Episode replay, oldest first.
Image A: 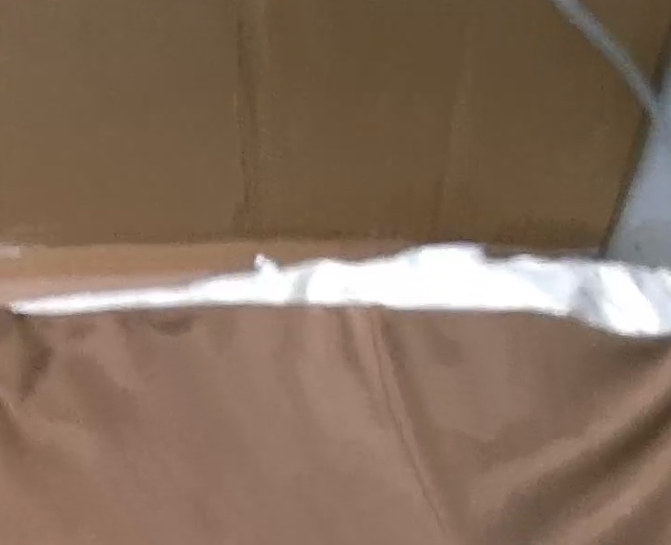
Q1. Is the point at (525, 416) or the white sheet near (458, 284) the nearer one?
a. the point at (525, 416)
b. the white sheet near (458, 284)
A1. a.

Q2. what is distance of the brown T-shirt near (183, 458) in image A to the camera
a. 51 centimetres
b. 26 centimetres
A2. b.

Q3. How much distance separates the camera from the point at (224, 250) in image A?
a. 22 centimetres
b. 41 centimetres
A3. b.

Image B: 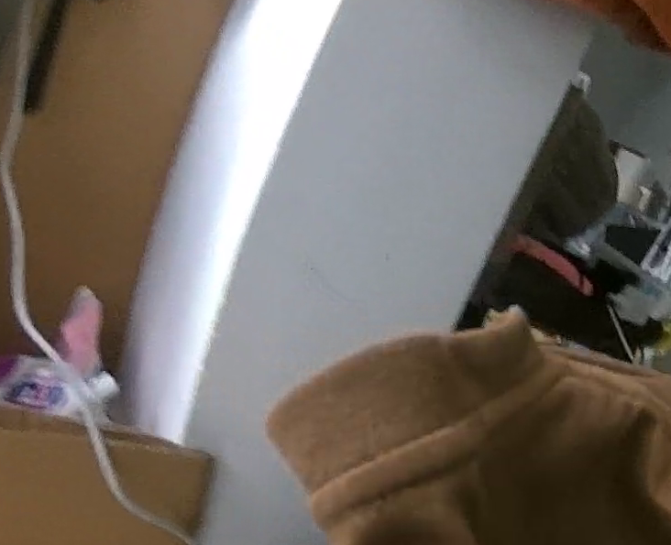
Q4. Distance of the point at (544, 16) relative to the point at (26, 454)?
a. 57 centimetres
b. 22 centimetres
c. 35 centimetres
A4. a.

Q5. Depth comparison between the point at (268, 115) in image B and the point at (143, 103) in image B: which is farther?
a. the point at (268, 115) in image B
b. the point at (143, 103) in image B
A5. b.

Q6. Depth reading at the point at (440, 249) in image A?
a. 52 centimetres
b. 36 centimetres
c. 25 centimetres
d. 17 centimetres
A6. b.

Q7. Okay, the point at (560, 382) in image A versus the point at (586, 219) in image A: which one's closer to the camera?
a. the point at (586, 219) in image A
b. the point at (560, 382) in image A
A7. b.

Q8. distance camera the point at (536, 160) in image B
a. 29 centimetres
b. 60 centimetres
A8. b.

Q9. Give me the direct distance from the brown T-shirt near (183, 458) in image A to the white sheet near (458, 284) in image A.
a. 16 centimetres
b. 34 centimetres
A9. a.

